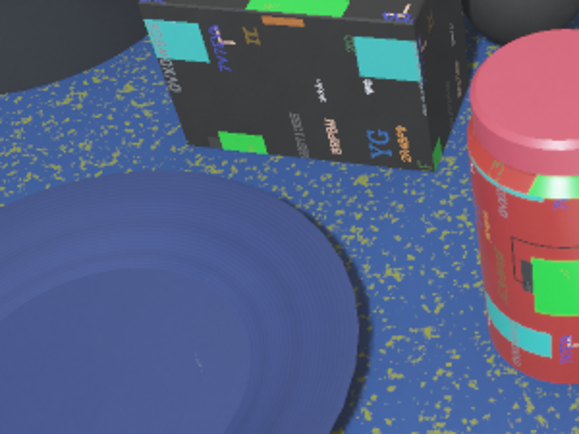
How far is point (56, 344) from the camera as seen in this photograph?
1.594ft

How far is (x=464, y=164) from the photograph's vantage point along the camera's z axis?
0.520 metres

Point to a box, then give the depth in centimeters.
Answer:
(313,41), 48.9 centimeters

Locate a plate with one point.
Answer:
[80, 394]

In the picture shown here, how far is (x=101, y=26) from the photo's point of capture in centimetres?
61.5

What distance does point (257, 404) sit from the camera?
0.439 metres

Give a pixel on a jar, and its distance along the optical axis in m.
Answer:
(566, 201), 0.351 m

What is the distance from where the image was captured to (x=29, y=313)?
501 millimetres

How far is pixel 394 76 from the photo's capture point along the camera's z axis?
1.595 ft

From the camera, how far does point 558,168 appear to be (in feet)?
1.132
